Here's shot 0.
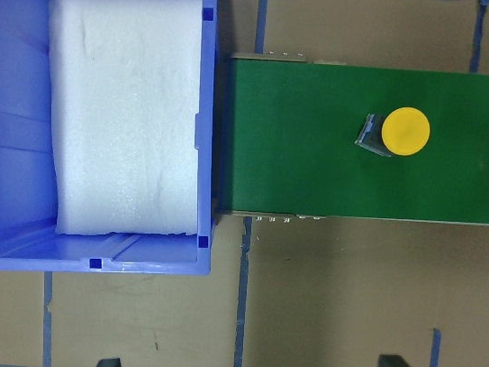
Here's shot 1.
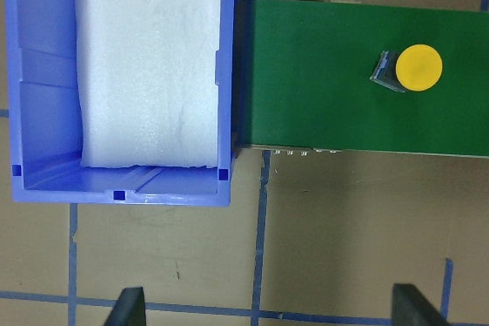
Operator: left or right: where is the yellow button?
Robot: right
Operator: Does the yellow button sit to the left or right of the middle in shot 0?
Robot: right
